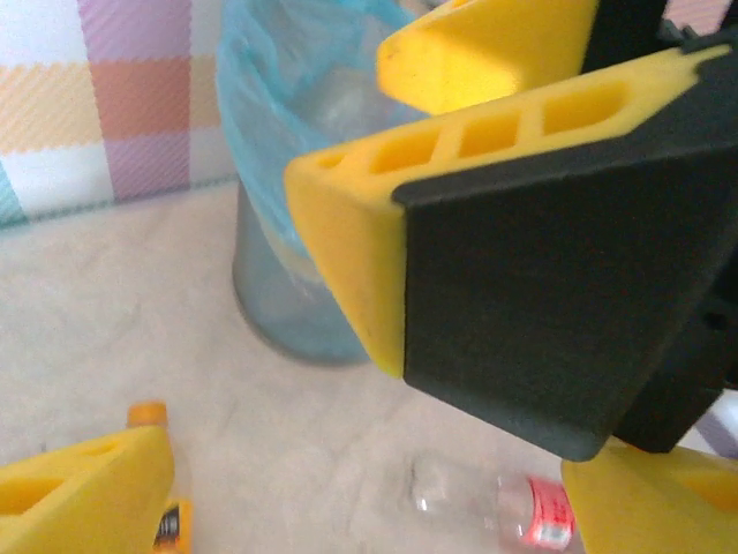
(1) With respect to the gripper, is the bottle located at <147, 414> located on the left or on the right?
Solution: Left.
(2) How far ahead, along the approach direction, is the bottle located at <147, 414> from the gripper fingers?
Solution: Roughly 0.212 meters.
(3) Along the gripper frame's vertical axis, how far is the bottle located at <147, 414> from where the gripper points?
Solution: Down by 0.187 meters.
